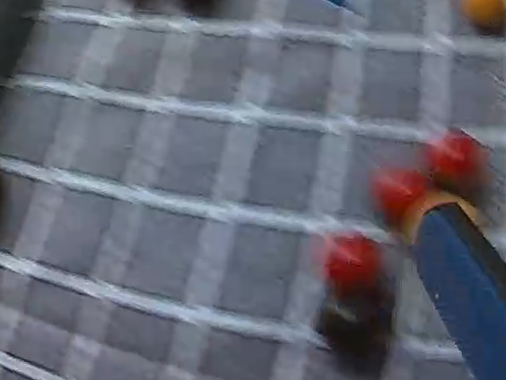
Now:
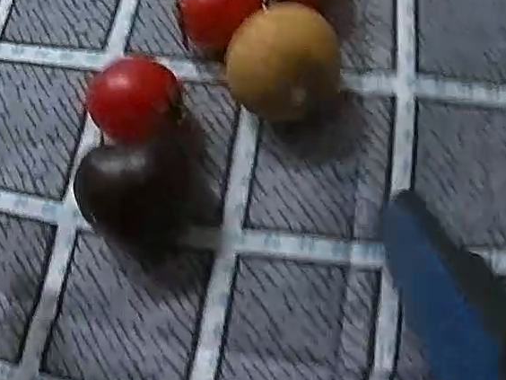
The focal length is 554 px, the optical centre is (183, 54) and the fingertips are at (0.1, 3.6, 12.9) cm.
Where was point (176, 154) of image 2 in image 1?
[379, 299]
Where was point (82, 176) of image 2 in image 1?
[326, 318]
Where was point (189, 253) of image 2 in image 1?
[375, 352]
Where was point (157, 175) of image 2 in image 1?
[374, 317]
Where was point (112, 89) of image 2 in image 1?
[340, 260]
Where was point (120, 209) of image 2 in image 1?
[346, 336]
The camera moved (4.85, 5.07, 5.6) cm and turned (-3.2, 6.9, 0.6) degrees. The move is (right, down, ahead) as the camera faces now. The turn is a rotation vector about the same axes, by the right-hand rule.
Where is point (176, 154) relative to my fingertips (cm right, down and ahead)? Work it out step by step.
Match in image 1: (379, 299)
Lens distortion: too large to triangulate
Depth by eye ~ 11.5 cm
Right of the camera = (x - centre x) * depth / focal length = (176 - 183) * 11.5 / 554 = -0.1 cm
Down from the camera = (y - centre y) * depth / focal length = (154 - 54) * 11.5 / 554 = 2.1 cm
Offset = (right, down, depth) - fingertips = (-0.1, 2.1, 11.5) - (0.1, 3.6, 12.9) = (-0.2, -1.5, -1.4) cm
Is that point where the fingertips would close? no
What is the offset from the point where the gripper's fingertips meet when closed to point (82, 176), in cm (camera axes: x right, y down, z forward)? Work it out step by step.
Match in image 1: (326, 318)
Lens distortion: too large to triangulate
Depth by eye ~ 11.4 cm
Right of the camera = (x - centre x) * depth / focal length = (82 - 183) * 11.4 / 554 = -2.1 cm
Down from the camera = (y - centre y) * depth / focal length = (176 - 54) * 11.4 / 554 = 2.5 cm
Offset = (right, down, depth) - fingertips = (-2.1, 2.5, 11.4) - (0.1, 3.6, 12.9) = (-2.2, -1.1, -1.5) cm
Is that point where the fingertips would close? maybe
